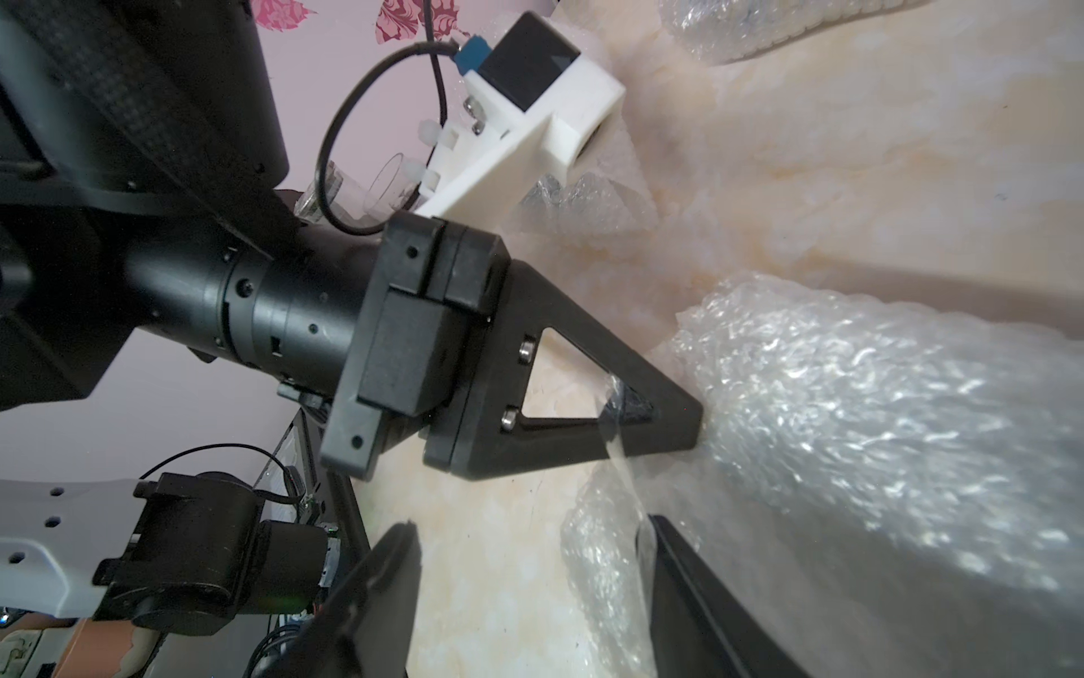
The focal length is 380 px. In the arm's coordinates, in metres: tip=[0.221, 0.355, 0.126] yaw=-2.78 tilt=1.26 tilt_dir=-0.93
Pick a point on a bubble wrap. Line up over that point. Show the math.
Bubble wrap: pixel (875, 498)
Going straight down, the gripper lands at: (622, 571)
Offset right in the picture ≈ 0.070 m
Offset up in the picture ≈ 0.009 m
Picture right, in the arm's axes = (cos(yaw), sin(yaw)) = (cos(-2.78), sin(-2.78)) = (-0.935, -0.354)
Picture up, in the arm's axes = (-sin(yaw), cos(yaw)) = (0.354, -0.935)
Move = offset right × picture right + offset up × picture up = 0.070 × (-0.935, -0.354) + 0.009 × (0.354, -0.935) = (-0.062, -0.033) m
Goal = tip + move = (0.221, 0.355) + (-0.062, -0.033) = (0.159, 0.322) m
Length of the move = √((-0.062)² + (-0.033)²) = 0.070 m
Lined up before the move (within 0.02 m)? 0.070 ≥ 0.02, so no
